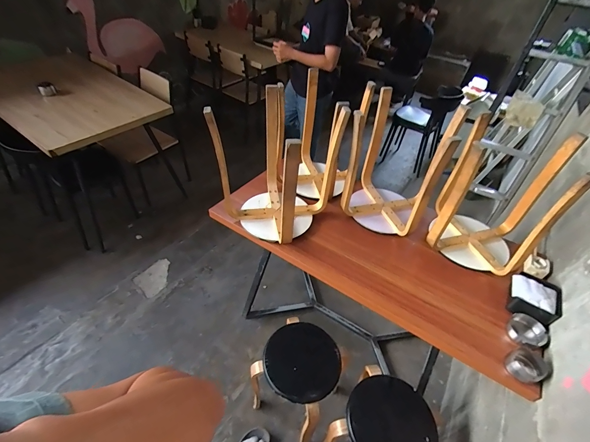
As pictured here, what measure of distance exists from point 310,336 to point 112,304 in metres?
1.243

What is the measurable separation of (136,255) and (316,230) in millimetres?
1432

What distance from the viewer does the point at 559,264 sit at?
3.350ft

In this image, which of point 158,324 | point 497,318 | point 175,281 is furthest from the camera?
point 175,281

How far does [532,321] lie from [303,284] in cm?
112.7

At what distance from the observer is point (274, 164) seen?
127.5 cm

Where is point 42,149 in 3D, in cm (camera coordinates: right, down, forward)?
(-122.9, -34.9, 143.3)

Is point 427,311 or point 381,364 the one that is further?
point 381,364

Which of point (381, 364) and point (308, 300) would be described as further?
point (308, 300)

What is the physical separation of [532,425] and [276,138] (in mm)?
1199

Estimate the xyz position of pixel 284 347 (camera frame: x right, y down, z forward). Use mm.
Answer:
(-39, 481, 1121)

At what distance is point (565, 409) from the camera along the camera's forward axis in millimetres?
674

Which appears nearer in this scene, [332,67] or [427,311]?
[427,311]

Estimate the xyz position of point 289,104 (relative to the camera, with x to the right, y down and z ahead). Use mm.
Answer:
(-45, -911, 2305)

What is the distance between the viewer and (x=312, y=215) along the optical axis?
47.15 inches

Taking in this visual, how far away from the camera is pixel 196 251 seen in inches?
78.64

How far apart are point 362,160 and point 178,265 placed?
1342 millimetres

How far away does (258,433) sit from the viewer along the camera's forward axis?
1.256 metres

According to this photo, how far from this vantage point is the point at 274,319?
1.643 meters

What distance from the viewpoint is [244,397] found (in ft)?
4.574

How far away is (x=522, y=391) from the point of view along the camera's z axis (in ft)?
2.614

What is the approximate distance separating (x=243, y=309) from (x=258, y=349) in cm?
22.5

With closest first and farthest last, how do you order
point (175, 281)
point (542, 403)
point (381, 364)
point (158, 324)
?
point (542, 403), point (381, 364), point (158, 324), point (175, 281)
